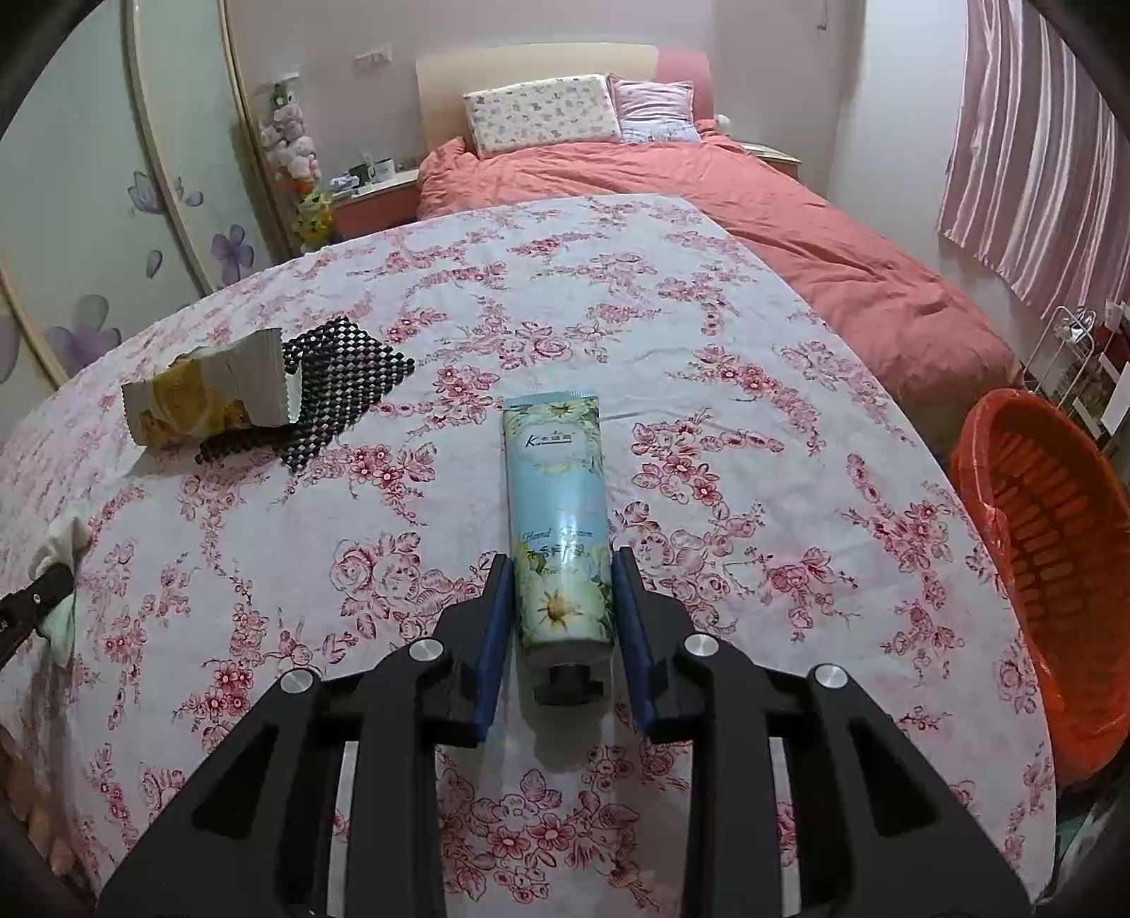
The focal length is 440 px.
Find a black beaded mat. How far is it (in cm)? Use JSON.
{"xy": [340, 375], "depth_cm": 19.3}
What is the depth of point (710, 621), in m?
0.117
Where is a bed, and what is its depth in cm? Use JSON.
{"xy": [813, 234], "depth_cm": 93.2}
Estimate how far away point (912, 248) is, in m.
1.779
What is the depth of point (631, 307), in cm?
22.0
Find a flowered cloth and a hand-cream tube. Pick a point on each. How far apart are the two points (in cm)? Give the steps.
Flowered cloth: at (707, 354), depth ≈ 19.3 cm
Hand-cream tube: at (560, 527), depth ≈ 11.8 cm
Offset in the image plane ≈ 9.6 cm
Depth offset = 19.3 - 11.8 = 7.5 cm
Straight-line distance = √(offset in the image plane² + depth offset²) = √(9.6² + 7.5²) = 12.2 cm
